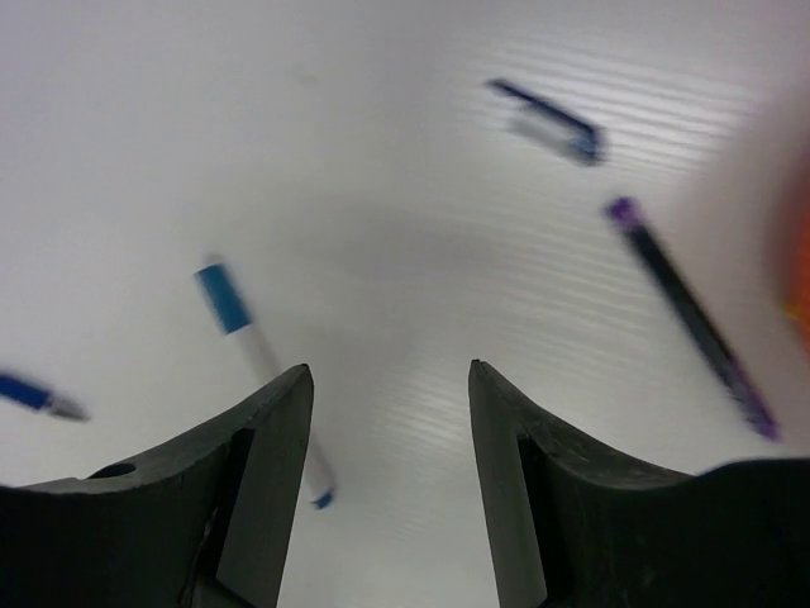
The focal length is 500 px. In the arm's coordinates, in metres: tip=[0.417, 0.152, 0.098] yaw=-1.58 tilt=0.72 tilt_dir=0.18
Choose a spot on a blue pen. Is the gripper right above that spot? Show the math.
Blue pen: at (29, 395)
Spot straight below the gripper: (422, 327)
Offset right in the picture ≈ -0.206 m
Offset up in the picture ≈ -0.040 m
Picture right, in the arm's axes = (cos(yaw), sin(yaw)) = (cos(-1.58), sin(-1.58)) = (-0.009, -1.000)
Picture up, in the arm's axes = (-sin(yaw), cos(yaw)) = (1.000, -0.009)
Move = offset right × picture right + offset up × picture up = -0.206 × (-0.009, -1.000) + (-0.040) × (1.000, -0.009) = (-0.038, 0.206) m
New position = tip + move = (0.417, 0.152) + (-0.038, 0.206) = (0.379, 0.358) m
Distance to move = √((-0.038)² + 0.206²) = 0.209 m
Lined up (within 0.02 m)? 0.209 ≥ 0.02, so no
